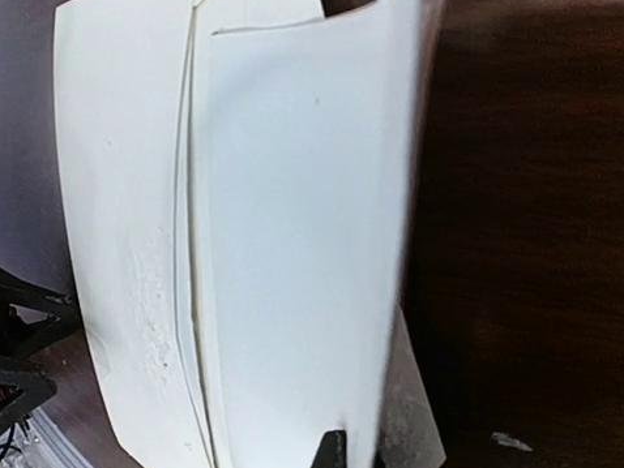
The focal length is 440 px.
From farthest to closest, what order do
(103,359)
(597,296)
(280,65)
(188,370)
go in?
(103,359) → (188,370) → (280,65) → (597,296)

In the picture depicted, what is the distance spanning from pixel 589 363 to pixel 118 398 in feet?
0.649

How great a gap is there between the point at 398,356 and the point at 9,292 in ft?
0.616

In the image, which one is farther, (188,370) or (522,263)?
(188,370)

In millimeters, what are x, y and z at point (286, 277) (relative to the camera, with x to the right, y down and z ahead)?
(-6, 9, 97)

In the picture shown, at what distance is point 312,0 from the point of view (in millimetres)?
79

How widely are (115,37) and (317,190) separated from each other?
91 mm

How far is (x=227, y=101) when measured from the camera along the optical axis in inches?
3.77

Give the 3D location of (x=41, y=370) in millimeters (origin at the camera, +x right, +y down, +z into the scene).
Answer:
(-110, 56, 151)

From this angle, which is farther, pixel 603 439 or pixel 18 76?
pixel 18 76

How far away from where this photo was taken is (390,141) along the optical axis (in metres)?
0.075

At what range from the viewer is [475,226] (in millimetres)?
73

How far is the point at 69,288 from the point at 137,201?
10.2 cm

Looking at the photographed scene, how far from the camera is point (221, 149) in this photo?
0.100 m

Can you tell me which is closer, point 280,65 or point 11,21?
point 280,65

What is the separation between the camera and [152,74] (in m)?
0.113

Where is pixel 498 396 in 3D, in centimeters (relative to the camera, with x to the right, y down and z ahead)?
(3.6, 3.3, 7.8)

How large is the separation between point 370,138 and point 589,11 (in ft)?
0.143

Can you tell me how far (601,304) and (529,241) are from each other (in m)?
0.017

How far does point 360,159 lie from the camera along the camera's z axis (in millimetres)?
78

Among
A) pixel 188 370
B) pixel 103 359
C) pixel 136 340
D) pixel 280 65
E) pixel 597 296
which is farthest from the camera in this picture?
pixel 103 359

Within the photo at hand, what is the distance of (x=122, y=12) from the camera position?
4.67 inches

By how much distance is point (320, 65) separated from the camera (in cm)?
7.9
